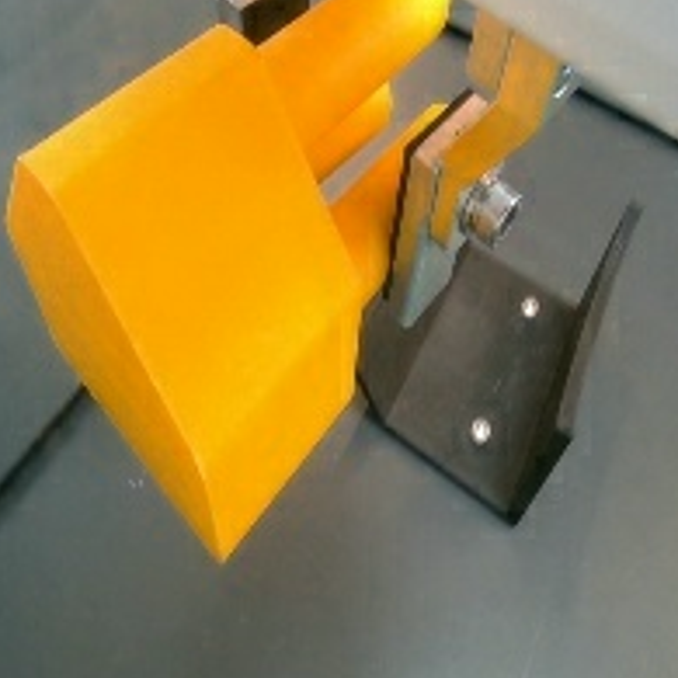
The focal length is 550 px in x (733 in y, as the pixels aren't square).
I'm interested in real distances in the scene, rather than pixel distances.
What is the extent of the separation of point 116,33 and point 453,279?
0.236 m

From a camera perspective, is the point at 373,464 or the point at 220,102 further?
the point at 373,464

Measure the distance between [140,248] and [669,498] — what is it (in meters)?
0.307

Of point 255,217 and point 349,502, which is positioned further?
point 349,502

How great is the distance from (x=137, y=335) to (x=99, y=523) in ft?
0.718

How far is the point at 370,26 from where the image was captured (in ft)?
0.429

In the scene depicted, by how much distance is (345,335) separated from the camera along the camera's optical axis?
0.109 meters

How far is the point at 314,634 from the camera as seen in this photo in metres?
0.255

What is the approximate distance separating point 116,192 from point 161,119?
0.50 inches

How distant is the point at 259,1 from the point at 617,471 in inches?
10.48

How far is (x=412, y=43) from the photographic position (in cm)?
14.1

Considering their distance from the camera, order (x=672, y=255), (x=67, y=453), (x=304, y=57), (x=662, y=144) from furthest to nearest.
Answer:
(x=662, y=144)
(x=672, y=255)
(x=67, y=453)
(x=304, y=57)

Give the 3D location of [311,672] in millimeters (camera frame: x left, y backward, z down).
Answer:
(13, -248, 113)

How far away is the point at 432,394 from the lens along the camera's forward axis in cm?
30.9

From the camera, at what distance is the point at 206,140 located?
0.092 m

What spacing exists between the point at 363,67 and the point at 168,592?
0.686ft

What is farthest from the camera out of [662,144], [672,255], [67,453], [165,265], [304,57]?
[662,144]

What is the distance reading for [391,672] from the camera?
25.1 cm

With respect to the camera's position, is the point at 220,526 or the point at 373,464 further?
the point at 373,464

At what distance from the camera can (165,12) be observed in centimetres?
33.8

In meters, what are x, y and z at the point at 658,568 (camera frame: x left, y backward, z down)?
(-0.159, -0.282, 0.086)

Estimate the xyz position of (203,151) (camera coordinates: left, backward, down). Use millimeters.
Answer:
(23, -92, -24)

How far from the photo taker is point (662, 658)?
263mm
